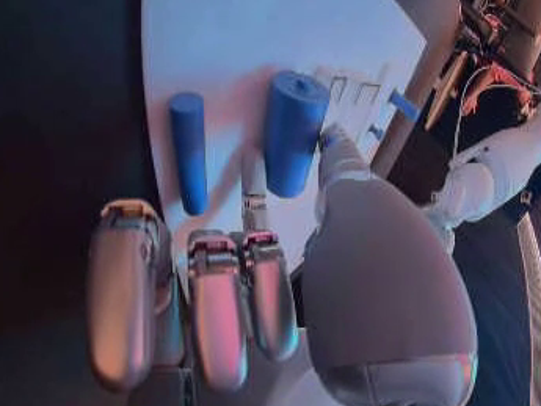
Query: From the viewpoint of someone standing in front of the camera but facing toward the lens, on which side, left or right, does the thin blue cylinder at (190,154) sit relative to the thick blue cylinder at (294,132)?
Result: right
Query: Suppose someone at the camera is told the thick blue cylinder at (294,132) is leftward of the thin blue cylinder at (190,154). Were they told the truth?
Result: no
